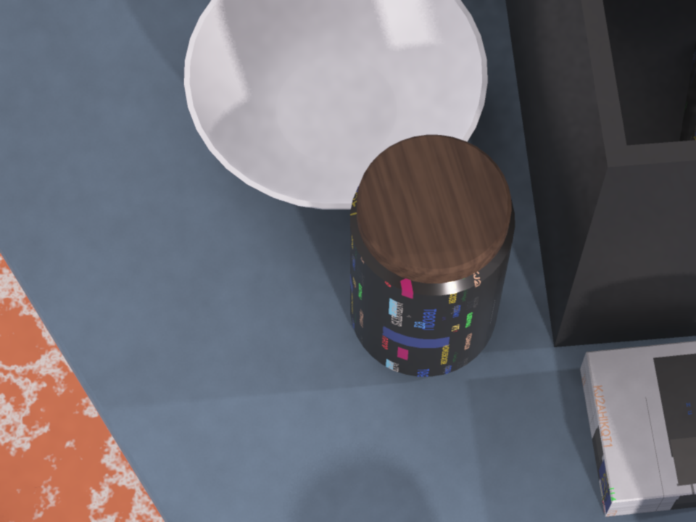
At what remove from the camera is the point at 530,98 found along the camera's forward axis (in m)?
0.985

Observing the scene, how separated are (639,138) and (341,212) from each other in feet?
0.578

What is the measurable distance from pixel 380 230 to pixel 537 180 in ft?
0.554

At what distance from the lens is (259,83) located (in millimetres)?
1027

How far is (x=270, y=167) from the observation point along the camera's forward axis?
0.999m

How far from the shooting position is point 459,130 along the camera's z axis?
98.4cm

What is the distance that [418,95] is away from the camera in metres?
1.023

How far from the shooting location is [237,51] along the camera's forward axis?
1.020m

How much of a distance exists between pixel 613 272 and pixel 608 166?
12.1cm

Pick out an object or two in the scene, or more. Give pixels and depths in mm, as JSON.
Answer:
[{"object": "jar", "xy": [428, 254], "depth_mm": 837}]

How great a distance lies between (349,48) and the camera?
103.8cm

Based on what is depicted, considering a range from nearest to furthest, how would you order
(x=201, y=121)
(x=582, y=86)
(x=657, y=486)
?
(x=582, y=86)
(x=657, y=486)
(x=201, y=121)

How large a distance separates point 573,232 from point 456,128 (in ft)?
0.456

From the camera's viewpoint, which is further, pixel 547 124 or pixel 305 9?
pixel 305 9

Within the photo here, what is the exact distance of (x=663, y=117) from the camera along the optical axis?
3.352 ft

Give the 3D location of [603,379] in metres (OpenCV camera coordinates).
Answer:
(0.134, 0.062, 0.931)

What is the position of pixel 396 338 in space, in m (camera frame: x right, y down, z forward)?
(0.025, 0.040, 0.912)

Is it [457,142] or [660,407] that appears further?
[660,407]
